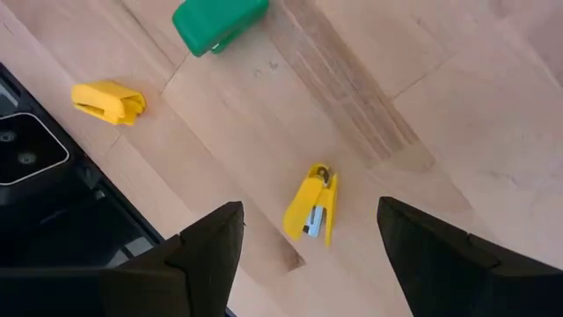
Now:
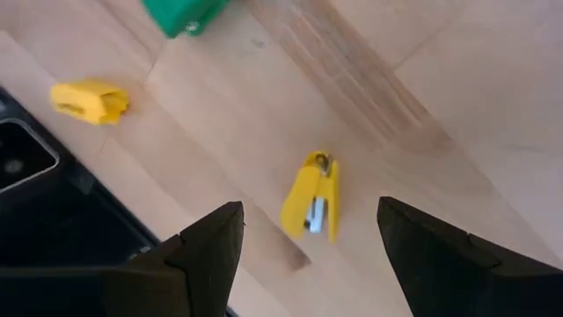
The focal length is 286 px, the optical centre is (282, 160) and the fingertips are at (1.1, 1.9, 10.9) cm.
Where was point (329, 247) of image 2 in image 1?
[324, 250]
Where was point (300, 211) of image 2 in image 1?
[300, 218]
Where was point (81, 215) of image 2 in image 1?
[84, 207]
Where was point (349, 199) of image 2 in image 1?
[345, 208]
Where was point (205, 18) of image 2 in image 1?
[228, 39]
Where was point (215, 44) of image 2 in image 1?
[233, 61]
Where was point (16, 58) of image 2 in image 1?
[34, 54]
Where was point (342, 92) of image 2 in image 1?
[346, 114]
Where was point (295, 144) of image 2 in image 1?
[298, 157]
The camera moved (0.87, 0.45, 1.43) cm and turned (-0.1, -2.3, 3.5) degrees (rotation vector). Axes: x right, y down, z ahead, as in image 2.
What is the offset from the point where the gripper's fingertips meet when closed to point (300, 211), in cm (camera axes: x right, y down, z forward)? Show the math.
Same point in image 1: (300, 218)
Lens distortion: small
Without the rotation = (300, 218) rotated by (0.1, 2.3, -3.5) degrees = (315, 216)
Disparity in x = 315 - 300 = 15 px
Pixels from centre = 315 - 282 = 33 px
Depth = (focal length × move right - pixels from centre × move ahead) / disparity = (286 × 0.87 - 33 × 1.43) / 15 = (248.82 - 47.19) / 15 = 201.63 / 15 = 13.4 cm
Right of the camera = (x - centre x) × depth / focal length = (300 - 282) × 13.4 / 286 = 0.8 cm
Down from the camera = (y - centre y) × depth / focal length = (211 - 160) × 13.4 / 286 = 2.4 cm
Offset = (right, down, depth) - fingertips = (0.8, 2.4, 13.4) - (1.1, 1.9, 10.9) = (-0.3, 0.5, 2.5) cm
Between the fingers? no
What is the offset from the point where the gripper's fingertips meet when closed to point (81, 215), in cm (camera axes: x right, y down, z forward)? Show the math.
Same point in image 1: (84, 207)
Lens distortion: small
Without the rotation = (84, 207) rotated by (0.1, 2.3, -3.5) degrees = (104, 217)
Disparity in x = 104 - 81 = 23 px
Pixels from centre = 104 - 282 = -178 px
Depth = (focal length × move right - pixels from centre × move ahead) / disparity = (286 × 0.87 - (-178) × 1.43) / 23 = (248.82 - (-254.54)) / 23 = 503.36 / 23 = 21.9 cm
Right of the camera ≈ -15.6 cm
Down from the camera ≈ 4.2 cm
Offset = (right, down, depth) - fingertips = (-15.6, 4.2, 21.9) - (1.1, 1.9, 10.9) = (-16.7, 2.3, 11.0) cm
Between the fingers? no
